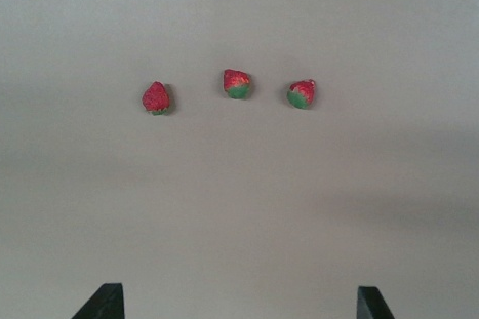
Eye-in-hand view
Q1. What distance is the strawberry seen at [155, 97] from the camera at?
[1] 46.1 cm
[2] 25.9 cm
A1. 1

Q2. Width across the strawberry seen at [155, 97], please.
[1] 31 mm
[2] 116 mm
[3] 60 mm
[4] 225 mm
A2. 1

